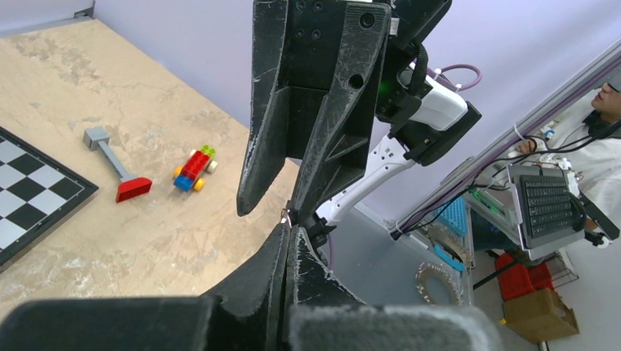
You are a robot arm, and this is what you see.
> What distance is the grey handle located at column 118, row 169 from the camera at?
A) 62.2 centimetres
B) 93.0 centimetres
C) 139.0 centimetres
A)
> What depth does the camera see the spot at column 206, row 80 at?
A) 26.5 centimetres
B) 49.2 centimetres
C) 14.3 centimetres
D) 91.3 centimetres
D)
> Find the real distance, not the image one, between the small brick car located at column 193, row 167 and the grey handle located at column 118, row 169.
A) 9.1 centimetres
B) 13.4 centimetres
B)
> Depth check: which is nearer the camera, the spot at column 58, row 155 or the spot at column 196, row 114?
A) the spot at column 196, row 114
B) the spot at column 58, row 155
B)
> depth of the spot at column 405, row 28
A) 26.1 centimetres
B) 14.0 centimetres
A)
> Checking: how far is the small brick car located at column 193, row 167 from my camera right now?
A) 137.7 centimetres
B) 66.3 centimetres
B)
> Please determine how far apart the spot at column 196, row 114 and the spot at column 405, row 28 are.
A) 142.2 centimetres
B) 70.4 centimetres
B)
> Quick one: the spot at column 520, row 342 nearer the lens than the spot at column 42, row 243?
A) No
B) Yes
A)
